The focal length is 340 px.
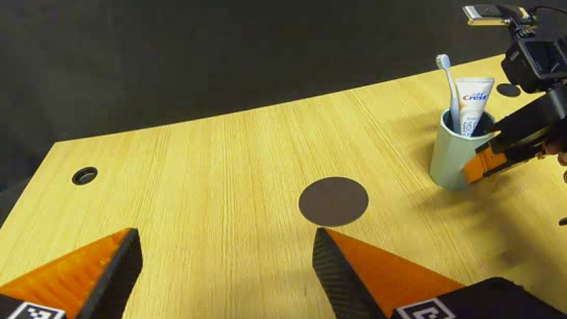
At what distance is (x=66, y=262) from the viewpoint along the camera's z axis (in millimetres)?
104

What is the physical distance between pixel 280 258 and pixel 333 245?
26.5 cm

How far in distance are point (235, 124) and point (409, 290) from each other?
55.1 centimetres

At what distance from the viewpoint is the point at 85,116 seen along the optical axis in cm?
57.9

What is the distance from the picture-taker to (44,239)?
0.422 metres

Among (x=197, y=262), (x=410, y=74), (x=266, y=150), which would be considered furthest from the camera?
(x=410, y=74)

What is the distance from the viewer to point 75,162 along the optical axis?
57.2cm

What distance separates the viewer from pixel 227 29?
0.515 meters

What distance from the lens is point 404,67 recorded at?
2.236ft

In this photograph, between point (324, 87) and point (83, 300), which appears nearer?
point (83, 300)

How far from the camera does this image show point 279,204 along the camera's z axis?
1.506 feet

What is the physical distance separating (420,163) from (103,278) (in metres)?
0.466

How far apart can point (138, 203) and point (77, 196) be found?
0.128 metres

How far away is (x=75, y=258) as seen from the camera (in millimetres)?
108

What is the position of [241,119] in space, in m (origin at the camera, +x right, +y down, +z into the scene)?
(-0.080, -0.087, 0.633)

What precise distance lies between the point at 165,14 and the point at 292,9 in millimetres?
218

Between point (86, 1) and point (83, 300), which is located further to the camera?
point (86, 1)

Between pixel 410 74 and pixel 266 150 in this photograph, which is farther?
pixel 410 74

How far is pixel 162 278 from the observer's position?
37.5 cm

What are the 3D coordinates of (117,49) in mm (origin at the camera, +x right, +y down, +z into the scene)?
(-283, -207, 490)

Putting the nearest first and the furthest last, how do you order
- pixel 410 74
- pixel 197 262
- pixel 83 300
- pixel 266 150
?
pixel 83 300 < pixel 197 262 < pixel 266 150 < pixel 410 74

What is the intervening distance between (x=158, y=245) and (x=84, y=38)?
1.326 feet

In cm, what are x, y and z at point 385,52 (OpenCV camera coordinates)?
(22.0, -23.7, 63.8)
